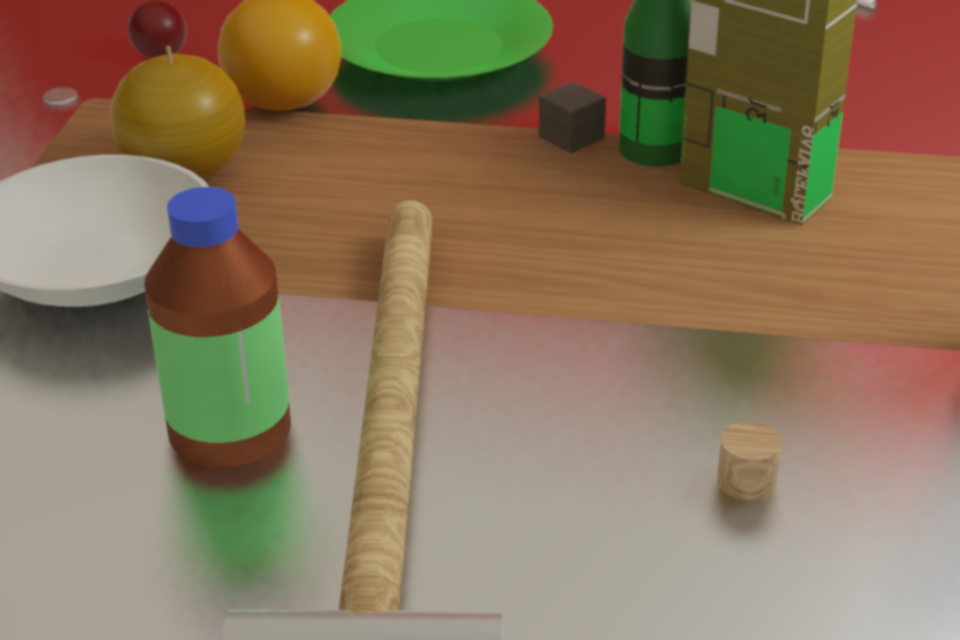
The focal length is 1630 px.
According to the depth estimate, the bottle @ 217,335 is seventy-two centimetres from the camera.
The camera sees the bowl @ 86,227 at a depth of ninety-three centimetres.
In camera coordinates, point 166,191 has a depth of ninety-three centimetres.
